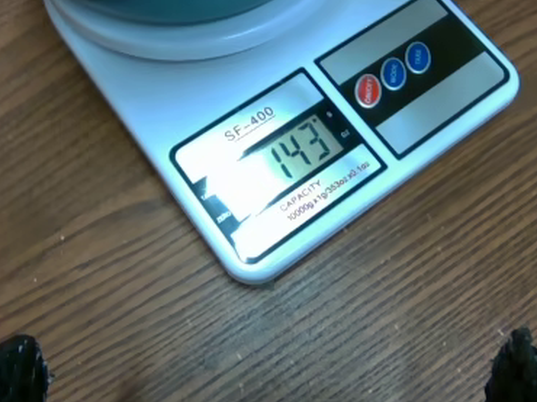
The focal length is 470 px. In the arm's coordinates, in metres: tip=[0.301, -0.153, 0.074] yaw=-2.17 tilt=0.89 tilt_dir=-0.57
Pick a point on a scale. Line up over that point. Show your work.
Scale: at (289, 103)
Where the gripper would land: (279, 386)
Gap right in the picture ≈ 0.004 m
Gap up in the picture ≈ 0.106 m
Picture right, in the arm's axes = (cos(yaw), sin(yaw)) = (cos(-2.17), sin(-2.17)) = (-0.564, -0.826)
Picture up, in the arm's axes = (-sin(yaw), cos(yaw)) = (0.826, -0.564)
Move = gap right · picture right + gap up · picture up = 0.004 · (-0.564, -0.826) + 0.106 · (0.826, -0.564) = (0.085, -0.063) m
Goal = tip + move = (0.301, -0.153) + (0.085, -0.063) = (0.386, -0.216) m
Length of the move = √(0.085² + (-0.063)²) = 0.106 m
Lined up to begin with (within 0.02 m)? 0.106 ≥ 0.02, so no
